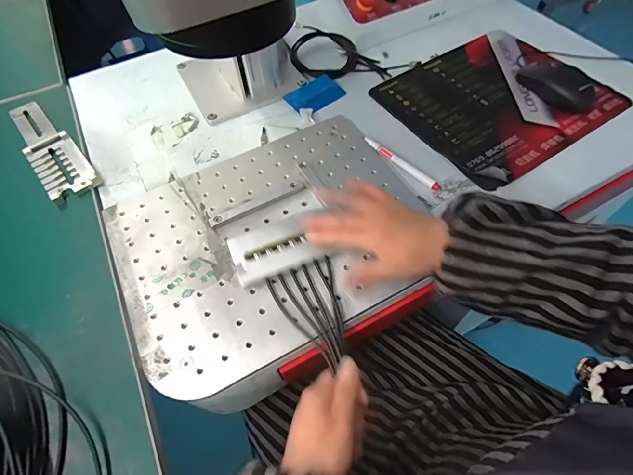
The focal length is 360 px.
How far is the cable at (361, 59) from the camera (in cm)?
58.4
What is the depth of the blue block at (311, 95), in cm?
54.8
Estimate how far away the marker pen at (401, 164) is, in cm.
46.9
